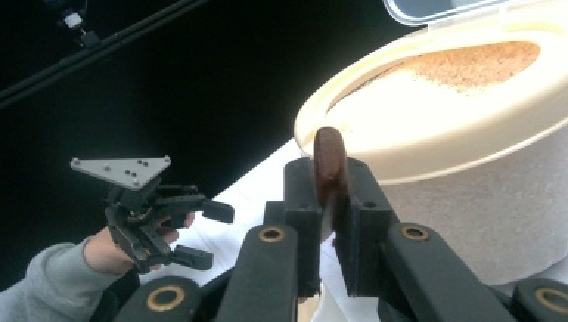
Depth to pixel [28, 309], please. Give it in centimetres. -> Pixel [28, 309] sits about 37.5 cm away.
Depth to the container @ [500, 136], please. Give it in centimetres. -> The container @ [500, 136] sits about 14.2 cm away.
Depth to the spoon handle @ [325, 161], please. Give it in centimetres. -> The spoon handle @ [325, 161] sits about 8.7 cm away.
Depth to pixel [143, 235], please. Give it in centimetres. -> Pixel [143, 235] sits about 34.4 cm away.
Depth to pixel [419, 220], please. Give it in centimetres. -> Pixel [419, 220] sits about 18.7 cm away.
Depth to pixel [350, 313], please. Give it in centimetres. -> Pixel [350, 313] sits about 26.5 cm away.
